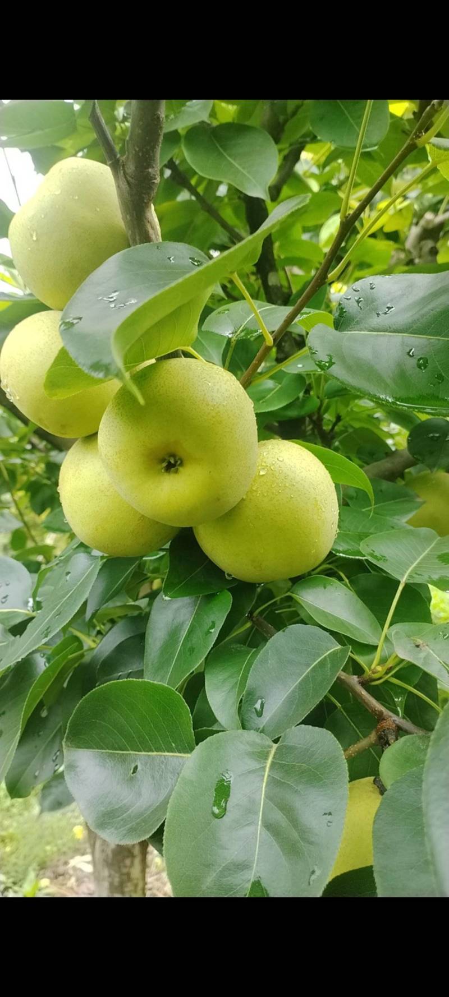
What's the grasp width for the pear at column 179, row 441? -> 7.7 centimetres
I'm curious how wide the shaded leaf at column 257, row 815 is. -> 8.1 centimetres
